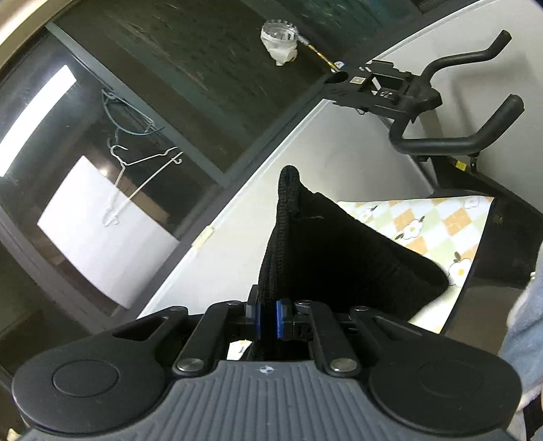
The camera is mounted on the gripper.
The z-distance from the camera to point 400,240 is 529 millimetres.
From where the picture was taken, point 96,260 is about 756 millimetres away.
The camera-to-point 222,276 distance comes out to 794 millimetres.
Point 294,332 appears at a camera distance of 92 millimetres.
